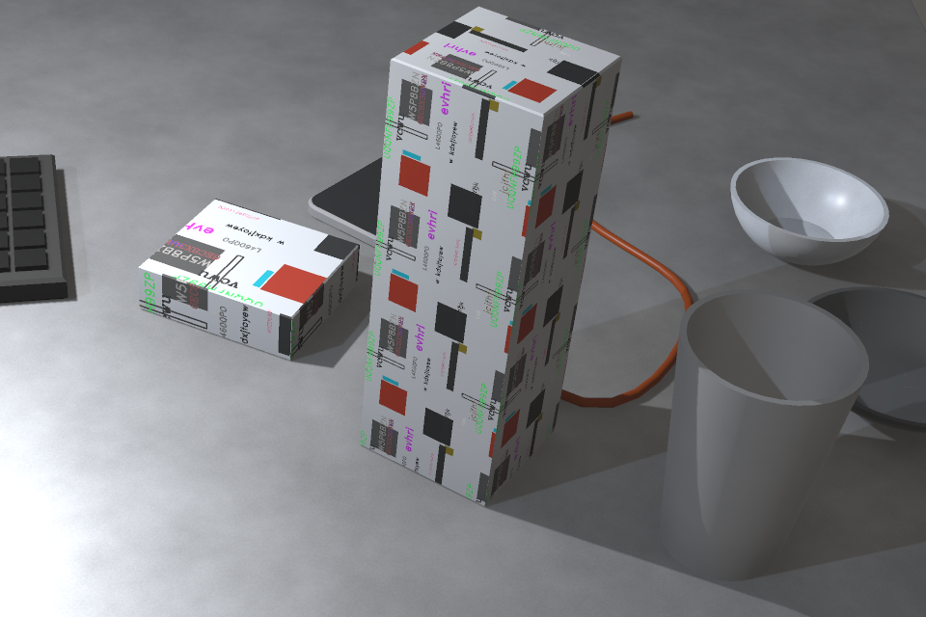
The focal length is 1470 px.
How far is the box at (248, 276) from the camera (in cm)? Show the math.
Physical span ≈ 9.7 cm
Opposite edges: (161, 247), (336, 306)
Span in pixels = √((336 - 161)² + (306 - 247)²) = 185 px
Distance from the camera = focal length · physical span / span in pixels = 1470 · 9.7 / 185 = 77.1 cm
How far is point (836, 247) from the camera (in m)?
0.84
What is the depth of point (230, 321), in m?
0.75
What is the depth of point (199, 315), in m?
0.76
